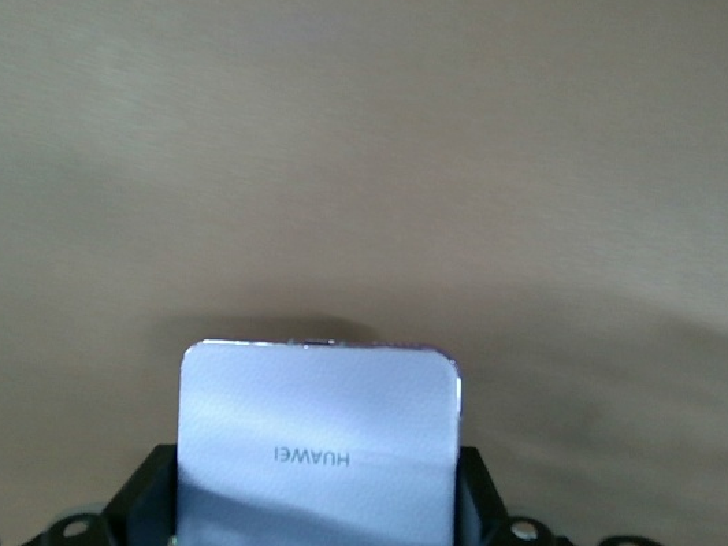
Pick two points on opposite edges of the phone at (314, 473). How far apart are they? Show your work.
Actual size ~ 7.2 cm
Edges: (178, 470), (453, 477)
Size in the image = sqrt((453 - 178)**2 + (477 - 470)**2) = 275 px
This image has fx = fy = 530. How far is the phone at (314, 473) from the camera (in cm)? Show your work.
Distance from the camera = focal length * actual size / size in the image = 530 * 7.2 / 275 = 13.9 cm
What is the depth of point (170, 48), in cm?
16.2
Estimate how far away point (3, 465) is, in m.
0.173
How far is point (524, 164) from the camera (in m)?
0.171
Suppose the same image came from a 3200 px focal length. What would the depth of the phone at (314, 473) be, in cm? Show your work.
Distance from the camera = focal length * actual size / size in the image = 3200 * 7.2 / 275 = 83.8 cm
